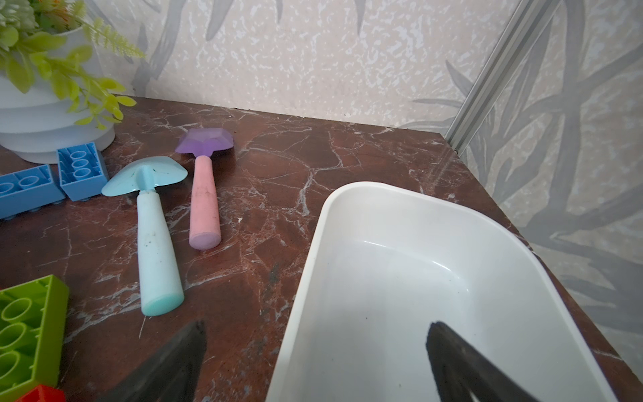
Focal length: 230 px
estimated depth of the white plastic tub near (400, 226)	0.216m
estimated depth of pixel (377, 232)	0.223m
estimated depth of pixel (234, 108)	0.398m
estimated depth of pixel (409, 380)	0.156m
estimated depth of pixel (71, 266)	0.182m
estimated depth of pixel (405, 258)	0.224m
